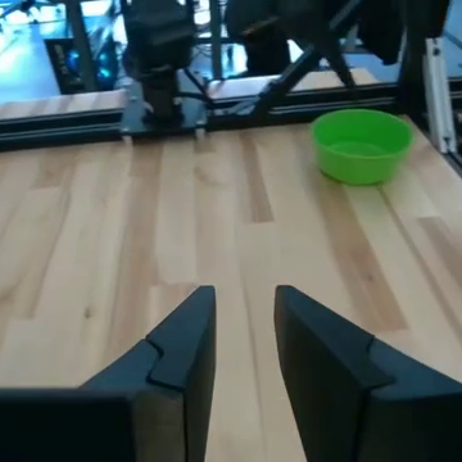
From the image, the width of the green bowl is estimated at 0.11 m.
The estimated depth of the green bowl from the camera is 0.54 m.
